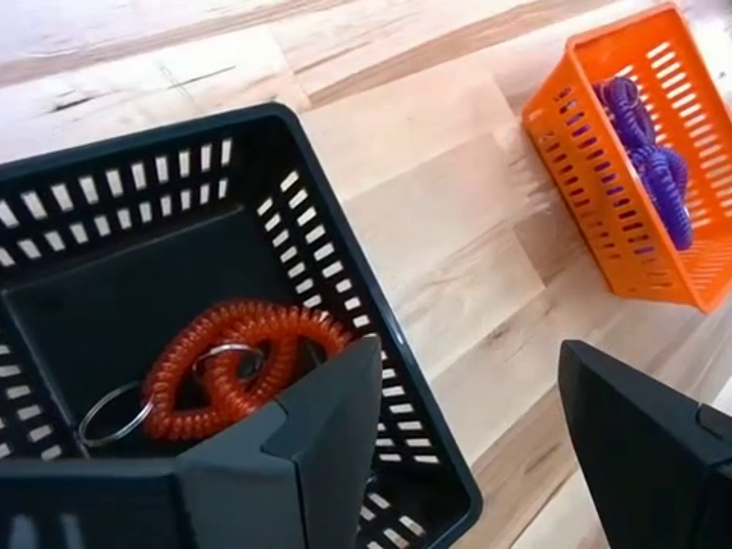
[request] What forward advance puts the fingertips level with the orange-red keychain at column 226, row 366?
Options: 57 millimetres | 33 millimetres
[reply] 57 millimetres
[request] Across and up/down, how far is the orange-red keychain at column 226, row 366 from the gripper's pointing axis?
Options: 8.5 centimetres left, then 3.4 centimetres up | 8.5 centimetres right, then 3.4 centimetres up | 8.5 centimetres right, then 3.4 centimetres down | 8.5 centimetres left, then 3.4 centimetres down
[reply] 8.5 centimetres left, then 3.4 centimetres down
